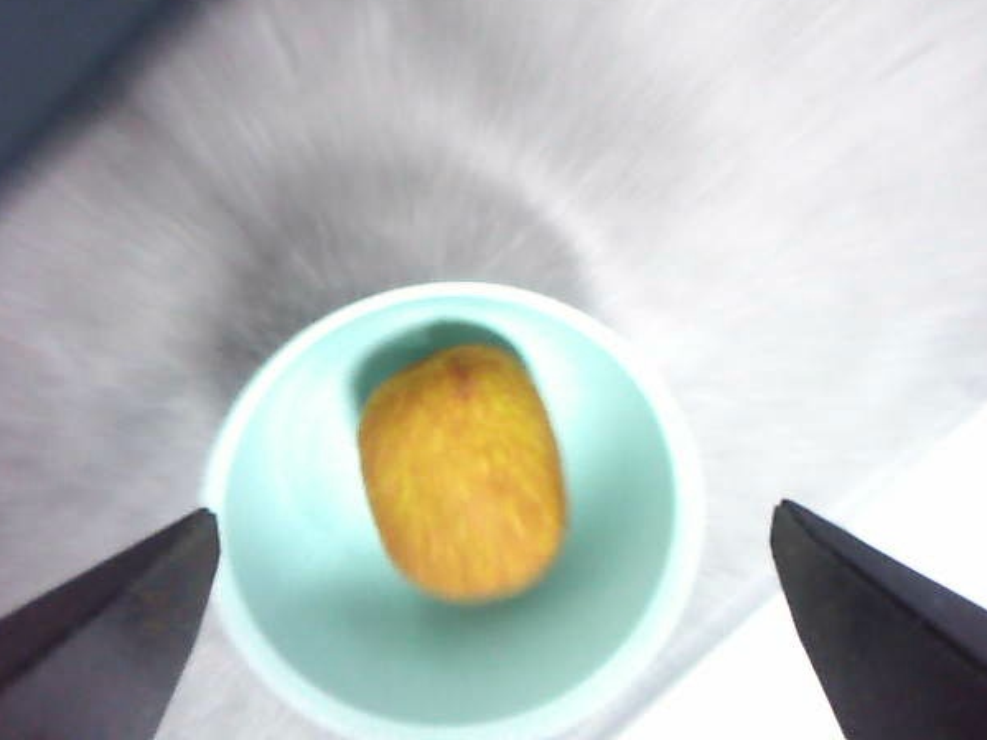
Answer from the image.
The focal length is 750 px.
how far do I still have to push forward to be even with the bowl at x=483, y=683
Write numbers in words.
Six centimetres.

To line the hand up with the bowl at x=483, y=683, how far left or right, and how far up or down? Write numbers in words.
One centimetre left / nine centimetres down.

